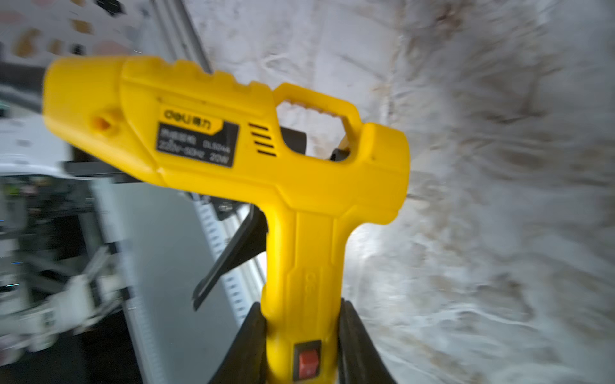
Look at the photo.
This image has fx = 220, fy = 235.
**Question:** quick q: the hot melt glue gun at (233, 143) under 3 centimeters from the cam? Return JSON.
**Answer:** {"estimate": false}

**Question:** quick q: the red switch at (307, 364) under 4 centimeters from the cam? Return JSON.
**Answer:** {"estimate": false}

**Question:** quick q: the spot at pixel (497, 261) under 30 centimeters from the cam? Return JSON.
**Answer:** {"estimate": true}

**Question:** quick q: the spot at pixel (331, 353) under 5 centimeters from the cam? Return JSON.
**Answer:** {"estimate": false}

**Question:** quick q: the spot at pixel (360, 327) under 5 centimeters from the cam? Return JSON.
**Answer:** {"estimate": false}

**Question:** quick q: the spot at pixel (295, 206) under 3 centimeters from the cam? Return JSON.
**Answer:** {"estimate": false}

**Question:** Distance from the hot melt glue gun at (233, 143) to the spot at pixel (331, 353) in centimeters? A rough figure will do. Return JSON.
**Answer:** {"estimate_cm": 7}

